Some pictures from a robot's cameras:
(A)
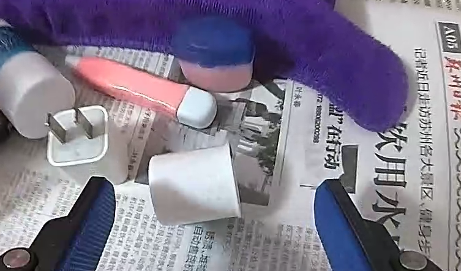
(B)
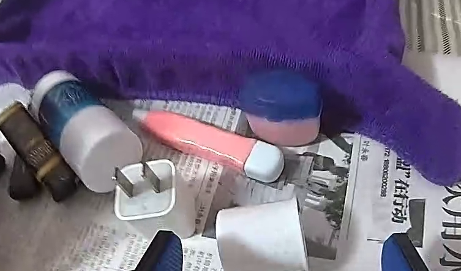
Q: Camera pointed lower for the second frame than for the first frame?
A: No
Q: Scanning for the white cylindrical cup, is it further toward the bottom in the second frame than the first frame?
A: Yes
